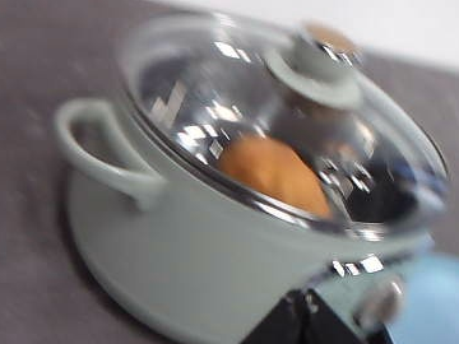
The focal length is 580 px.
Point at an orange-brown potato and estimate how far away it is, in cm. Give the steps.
Location: (264, 164)
Edges: (228, 146), (323, 193)
Apparent size = √((323 − 228)² + (193 − 146)²) = 106 px
True size ≈ 7.7 cm
Depth = focal length × true size ÷ apparent size = 580 × 7.7 ÷ 106 = 42.1 cm
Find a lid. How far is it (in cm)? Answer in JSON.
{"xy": [247, 121], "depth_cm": 44.3}
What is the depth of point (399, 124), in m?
0.46
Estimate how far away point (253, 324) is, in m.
0.33
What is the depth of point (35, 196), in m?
0.43
